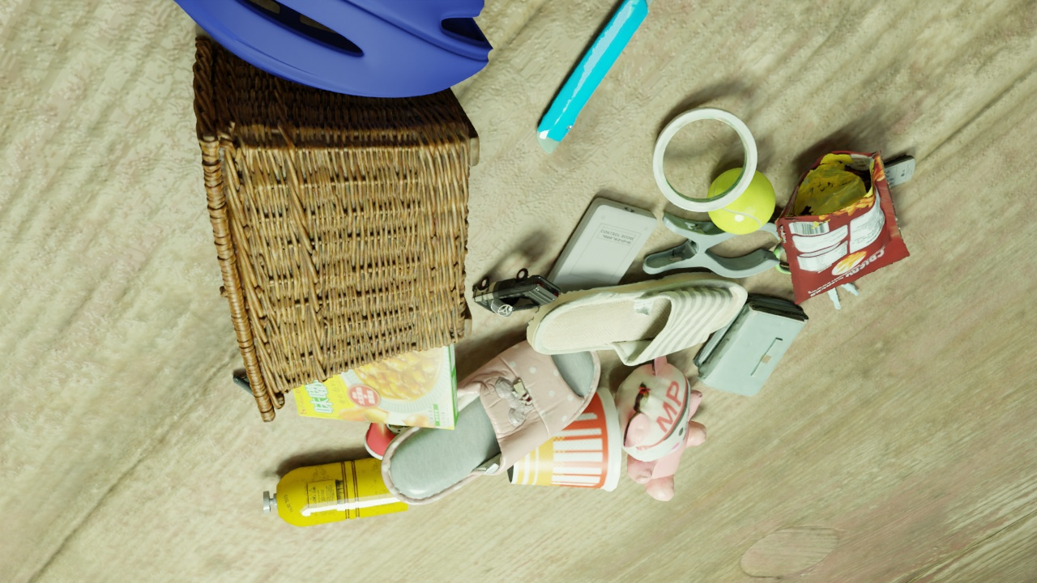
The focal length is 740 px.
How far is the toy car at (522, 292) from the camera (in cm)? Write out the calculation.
Edges: (474, 302), (553, 283)
Actual size ≈ 8.1 cm
Apparent size = √((553 − 474)² + (302 − 283)²) = 81 px
Depth = focal length × actual size ÷ apparent size = 740 × 8.1 ÷ 81 = 74.0 cm
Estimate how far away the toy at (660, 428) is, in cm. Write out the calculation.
Edges: (648, 362), (671, 499)
Actual size ≈ 17.5 cm
Apparent size = √((671 − 648)² + (499 − 362)²) = 139 px
Depth = focal length × actual size ÷ apparent size = 740 × 17.5 ÷ 139 = 93.2 cm
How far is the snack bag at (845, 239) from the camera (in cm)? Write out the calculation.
Edges: (838, 151), (838, 308)
Actual size ≈ 16.8 cm
Apparent size = 308 − 151 = 157 px
Depth = focal length × actual size ÷ apparent size = 740 × 16.8 ÷ 157 = 79.2 cm
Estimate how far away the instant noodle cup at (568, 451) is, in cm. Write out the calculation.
Edges: (510, 482), (611, 393)
Actual size ≈ 16.3 cm
Apparent size = √((611 − 510)² + (482 − 393)²) = 135 px
Depth = focal length × actual size ÷ apparent size = 740 × 16.3 ÷ 135 = 89.3 cm
